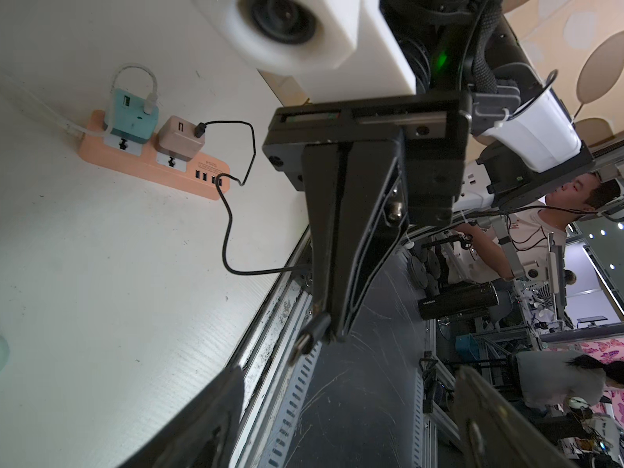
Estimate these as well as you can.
Q1. Sideways and up-down adjustment to point the claw at the teal adapter? Answer in a sentence.
A1. Lining up the fingers on the teal adapter means moving them 23.5 cm left and 5.9 cm up.

Q2. from the fingertips, is the orange power strip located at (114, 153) under 20 cm away
Reply YES or NO.
A2. NO

Q3. Where along the depth axis is the teal adapter, counting from the camera? Answer in a sentence.
A3. The teal adapter appears at a camera distance of 28.8 cm.

